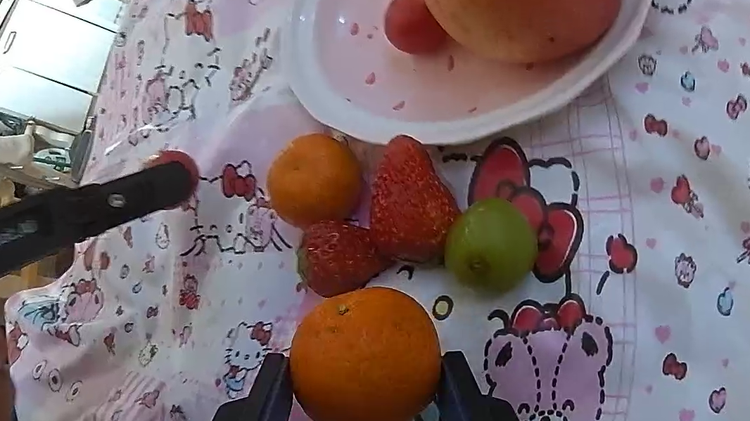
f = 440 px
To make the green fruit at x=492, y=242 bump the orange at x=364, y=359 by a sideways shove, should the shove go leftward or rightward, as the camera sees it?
leftward
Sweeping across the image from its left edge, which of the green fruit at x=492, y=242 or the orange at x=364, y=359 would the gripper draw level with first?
the orange
